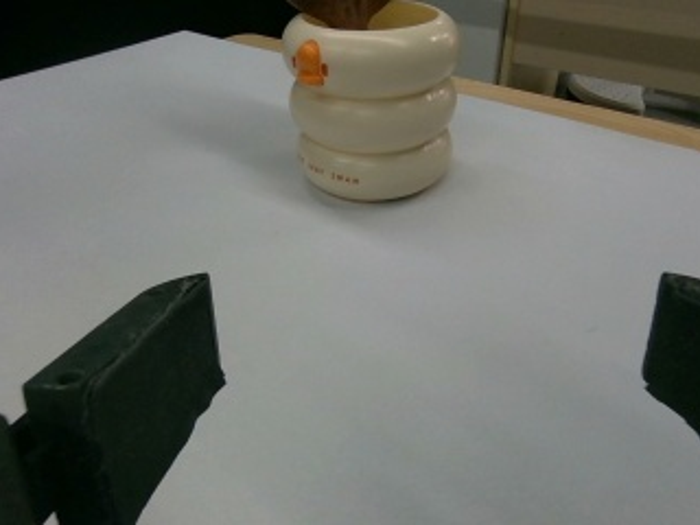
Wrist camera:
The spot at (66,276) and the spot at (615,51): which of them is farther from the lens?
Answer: the spot at (615,51)
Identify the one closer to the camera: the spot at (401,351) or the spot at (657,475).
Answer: the spot at (657,475)
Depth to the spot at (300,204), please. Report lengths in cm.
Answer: ~30.3 cm
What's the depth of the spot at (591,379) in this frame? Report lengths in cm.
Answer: ~18.9 cm
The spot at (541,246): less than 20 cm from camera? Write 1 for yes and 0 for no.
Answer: 0
